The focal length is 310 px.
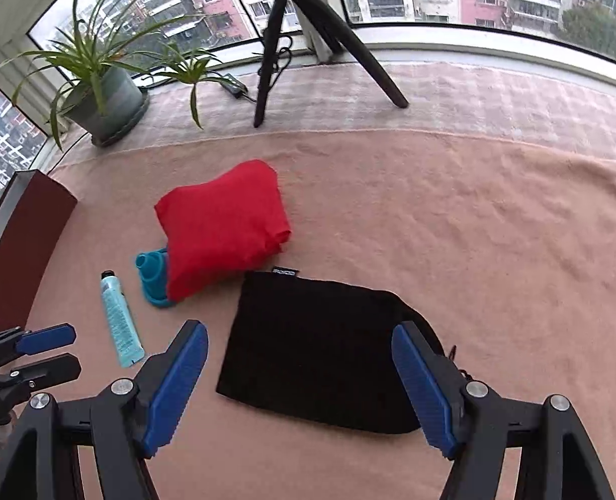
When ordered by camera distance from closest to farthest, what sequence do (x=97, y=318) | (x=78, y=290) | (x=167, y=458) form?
(x=167, y=458)
(x=97, y=318)
(x=78, y=290)

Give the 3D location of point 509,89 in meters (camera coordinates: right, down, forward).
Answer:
(0.245, -0.192, 0.280)

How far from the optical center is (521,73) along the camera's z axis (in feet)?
0.936

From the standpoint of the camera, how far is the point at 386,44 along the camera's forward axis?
35.5cm

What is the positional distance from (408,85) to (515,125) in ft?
0.446

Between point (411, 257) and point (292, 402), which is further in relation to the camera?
point (411, 257)

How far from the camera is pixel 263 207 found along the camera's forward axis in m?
0.252

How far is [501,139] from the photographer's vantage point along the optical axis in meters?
0.254

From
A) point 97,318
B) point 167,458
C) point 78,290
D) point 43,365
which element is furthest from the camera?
point 78,290

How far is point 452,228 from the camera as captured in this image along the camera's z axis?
0.234 metres

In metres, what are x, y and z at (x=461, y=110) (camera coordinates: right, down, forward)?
(0.169, -0.150, 0.284)

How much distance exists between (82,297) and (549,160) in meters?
0.561

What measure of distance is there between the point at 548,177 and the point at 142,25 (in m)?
0.658

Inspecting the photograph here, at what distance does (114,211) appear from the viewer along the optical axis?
372mm

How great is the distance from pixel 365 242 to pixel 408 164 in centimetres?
8.9

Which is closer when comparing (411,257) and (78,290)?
(411,257)

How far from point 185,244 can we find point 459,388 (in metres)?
0.228

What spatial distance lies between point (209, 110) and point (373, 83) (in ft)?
0.776

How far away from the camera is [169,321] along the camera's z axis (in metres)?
0.273

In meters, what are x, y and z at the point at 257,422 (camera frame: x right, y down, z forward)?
(-0.038, 0.134, 0.212)

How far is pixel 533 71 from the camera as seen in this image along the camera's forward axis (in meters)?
0.282

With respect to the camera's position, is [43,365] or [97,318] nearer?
[43,365]

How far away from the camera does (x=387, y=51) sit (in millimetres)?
362
